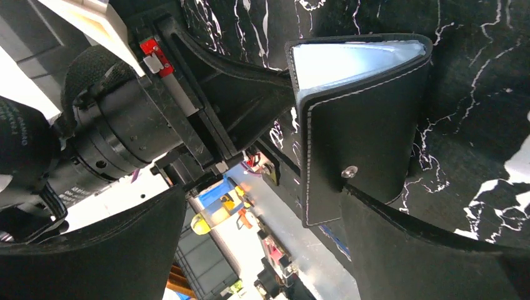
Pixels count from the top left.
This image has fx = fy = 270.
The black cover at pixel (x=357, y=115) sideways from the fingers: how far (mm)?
Right 42 mm.
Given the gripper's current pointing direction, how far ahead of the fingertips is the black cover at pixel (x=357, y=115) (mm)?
About 7 mm.
